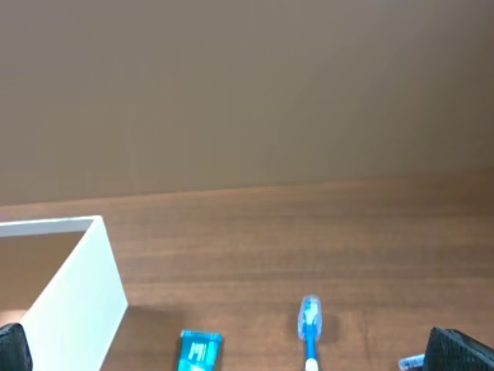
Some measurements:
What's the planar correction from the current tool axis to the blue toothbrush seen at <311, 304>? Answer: right: 6.0 cm, then down: 15.6 cm
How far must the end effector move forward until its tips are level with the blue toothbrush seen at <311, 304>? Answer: about 20.4 cm
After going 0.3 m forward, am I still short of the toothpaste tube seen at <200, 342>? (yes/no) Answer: no
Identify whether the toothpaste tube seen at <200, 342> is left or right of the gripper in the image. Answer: left
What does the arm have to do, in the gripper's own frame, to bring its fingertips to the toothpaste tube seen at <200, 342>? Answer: left: 3.2 cm, then down: 18.0 cm, then forward: 18.5 cm
